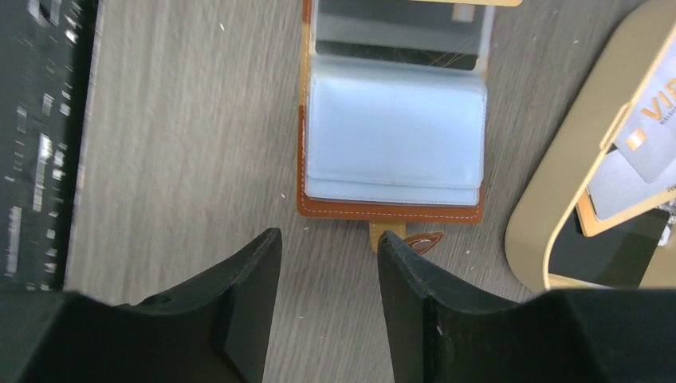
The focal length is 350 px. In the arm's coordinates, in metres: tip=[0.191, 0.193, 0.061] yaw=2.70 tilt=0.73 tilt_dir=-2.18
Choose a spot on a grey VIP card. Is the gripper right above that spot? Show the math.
Grey VIP card: at (646, 137)
Spot straight below the gripper: (319, 223)
Error right in the picture: about 0.185 m
Error up in the picture: about 0.043 m
Picture right, in the arm's axes = (cos(yaw), sin(yaw)) = (cos(2.70), sin(2.70)) = (-0.904, 0.427)
Picture up, in the arm's axes = (-sin(yaw), cos(yaw)) = (-0.427, -0.904)
Move = error right * picture right + error up * picture up = 0.185 * (-0.904, 0.427) + 0.043 * (-0.427, -0.904) = (-0.186, 0.040) m
Target = tip + move = (0.191, 0.193) + (-0.186, 0.040) = (0.005, 0.233) m
Distance to move = sqrt((-0.186)^2 + 0.040^2) = 0.190 m
Lined up (within 0.02 m)? 0.190 >= 0.02, so no
